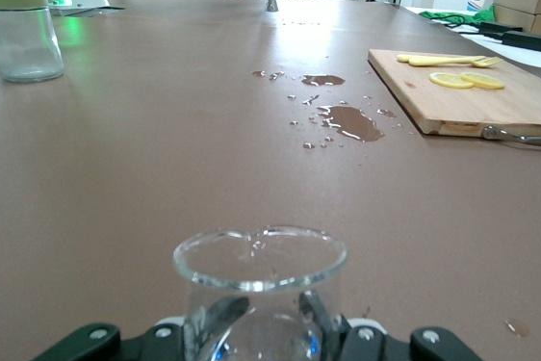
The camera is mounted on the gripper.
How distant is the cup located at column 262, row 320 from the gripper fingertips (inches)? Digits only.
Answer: 1.6
